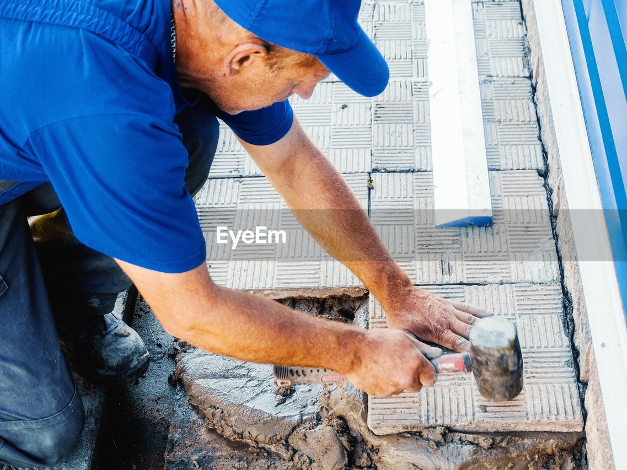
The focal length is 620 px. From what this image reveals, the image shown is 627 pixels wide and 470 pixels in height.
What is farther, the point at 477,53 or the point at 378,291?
the point at 477,53

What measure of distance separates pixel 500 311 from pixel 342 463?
1040mm

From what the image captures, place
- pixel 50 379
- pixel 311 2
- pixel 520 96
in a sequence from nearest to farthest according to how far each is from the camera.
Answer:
1. pixel 311 2
2. pixel 50 379
3. pixel 520 96

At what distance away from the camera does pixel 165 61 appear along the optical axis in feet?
6.06

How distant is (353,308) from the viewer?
320cm

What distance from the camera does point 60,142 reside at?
1.68 m

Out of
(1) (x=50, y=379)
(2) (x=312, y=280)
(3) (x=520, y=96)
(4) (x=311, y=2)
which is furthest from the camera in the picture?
(3) (x=520, y=96)

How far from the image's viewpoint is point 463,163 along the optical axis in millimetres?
3449

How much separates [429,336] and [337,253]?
54 cm

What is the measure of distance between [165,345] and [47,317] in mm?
867

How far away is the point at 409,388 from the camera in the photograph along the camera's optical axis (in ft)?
7.21

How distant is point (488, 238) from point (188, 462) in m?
1.86

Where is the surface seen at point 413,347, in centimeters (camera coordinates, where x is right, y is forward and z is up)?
(35, 218, -40)

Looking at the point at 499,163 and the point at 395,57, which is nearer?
the point at 499,163

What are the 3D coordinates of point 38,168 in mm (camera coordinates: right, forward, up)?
(-853, 1910, 207)

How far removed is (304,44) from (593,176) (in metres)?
1.80

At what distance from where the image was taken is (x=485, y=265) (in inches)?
125

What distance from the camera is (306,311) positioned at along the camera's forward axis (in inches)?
127

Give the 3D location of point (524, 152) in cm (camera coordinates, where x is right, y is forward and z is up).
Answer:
(122, 360, 48)

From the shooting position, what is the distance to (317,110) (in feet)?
13.2

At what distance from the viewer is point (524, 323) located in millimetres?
2931

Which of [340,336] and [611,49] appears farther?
[611,49]

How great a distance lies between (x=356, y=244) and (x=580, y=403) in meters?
1.18
